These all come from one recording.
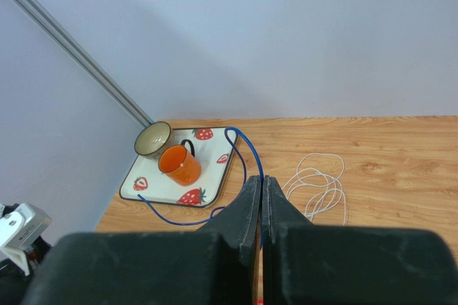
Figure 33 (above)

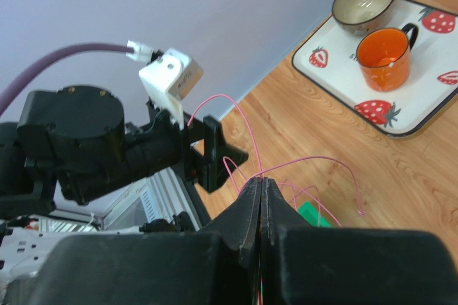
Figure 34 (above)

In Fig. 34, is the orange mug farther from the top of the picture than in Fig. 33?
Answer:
no
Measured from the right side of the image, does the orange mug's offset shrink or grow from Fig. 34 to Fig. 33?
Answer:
grow
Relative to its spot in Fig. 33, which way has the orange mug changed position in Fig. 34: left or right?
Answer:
right
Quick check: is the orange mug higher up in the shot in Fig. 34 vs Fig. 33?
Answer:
yes
